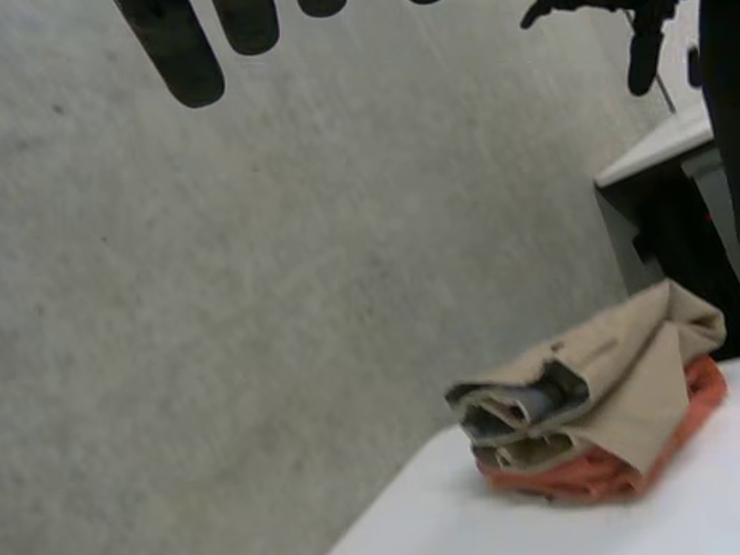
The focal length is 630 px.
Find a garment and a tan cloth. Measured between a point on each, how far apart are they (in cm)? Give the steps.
Garment: at (596, 475), depth ≈ 56.0 cm
Tan cloth: at (616, 367), depth ≈ 56.0 cm
Difference in the image plane ≈ 9.8 cm
Depth difference = 56.0 - 56.0 = 0.0 cm
Total distance = sqrt(difference in the image plane^2 + depth difference^2) = sqrt(9.8^2 + 0.0^2) = 9.8 cm
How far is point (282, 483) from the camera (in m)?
0.743
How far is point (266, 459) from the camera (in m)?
0.740
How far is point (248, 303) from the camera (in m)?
0.788
